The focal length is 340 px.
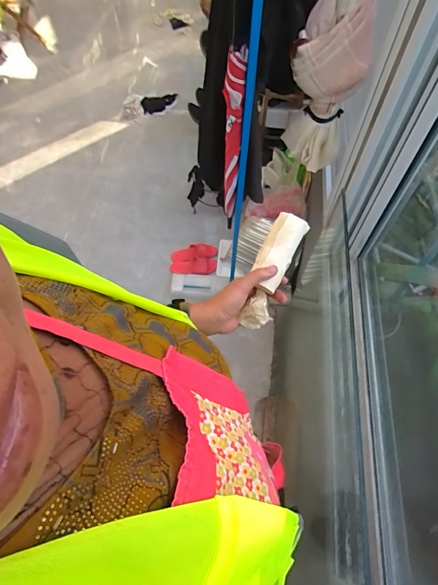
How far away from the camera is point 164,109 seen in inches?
101.97

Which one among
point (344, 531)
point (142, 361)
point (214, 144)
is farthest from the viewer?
point (214, 144)

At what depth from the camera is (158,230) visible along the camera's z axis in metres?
2.140

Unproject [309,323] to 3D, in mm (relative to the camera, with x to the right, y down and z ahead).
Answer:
(442, 150, 1676)

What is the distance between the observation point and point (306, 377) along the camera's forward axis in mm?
1567

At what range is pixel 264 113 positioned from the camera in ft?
6.053

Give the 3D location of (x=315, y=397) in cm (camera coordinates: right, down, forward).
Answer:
(43.1, 46.7, 152.0)

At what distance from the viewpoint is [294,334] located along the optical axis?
1688 mm

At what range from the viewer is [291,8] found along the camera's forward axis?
870 millimetres

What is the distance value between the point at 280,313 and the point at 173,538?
1610 mm

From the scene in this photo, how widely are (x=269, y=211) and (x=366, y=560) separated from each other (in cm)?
136.2

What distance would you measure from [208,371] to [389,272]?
0.756m

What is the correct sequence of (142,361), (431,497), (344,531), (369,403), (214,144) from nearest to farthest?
(142,361) → (344,531) → (369,403) → (431,497) → (214,144)

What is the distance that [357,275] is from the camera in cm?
105.8

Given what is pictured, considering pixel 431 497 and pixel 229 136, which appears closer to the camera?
pixel 229 136

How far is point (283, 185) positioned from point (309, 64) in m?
0.943

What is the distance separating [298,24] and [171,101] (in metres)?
1.887

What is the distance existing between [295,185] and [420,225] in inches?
23.24

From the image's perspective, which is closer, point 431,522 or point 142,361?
point 142,361

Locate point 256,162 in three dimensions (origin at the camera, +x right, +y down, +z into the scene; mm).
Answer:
(134, -462, 1239)

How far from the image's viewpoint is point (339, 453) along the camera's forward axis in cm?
84.4

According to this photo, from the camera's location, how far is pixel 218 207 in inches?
79.70

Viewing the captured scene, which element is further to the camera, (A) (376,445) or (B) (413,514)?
(B) (413,514)
